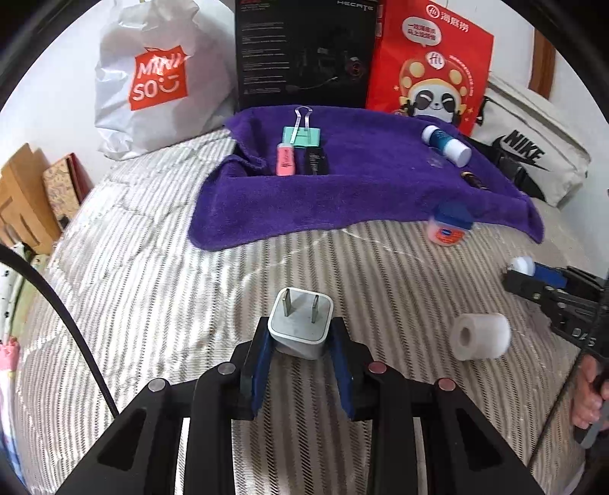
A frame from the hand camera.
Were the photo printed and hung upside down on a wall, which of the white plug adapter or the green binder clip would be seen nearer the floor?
The green binder clip
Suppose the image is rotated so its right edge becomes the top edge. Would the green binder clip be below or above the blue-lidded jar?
Below
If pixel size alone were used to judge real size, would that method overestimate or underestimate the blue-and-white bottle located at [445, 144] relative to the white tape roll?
Underestimate
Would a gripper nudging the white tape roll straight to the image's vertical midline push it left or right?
Left
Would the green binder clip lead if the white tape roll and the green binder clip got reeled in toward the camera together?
No
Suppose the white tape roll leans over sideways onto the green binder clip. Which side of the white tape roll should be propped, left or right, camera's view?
Left
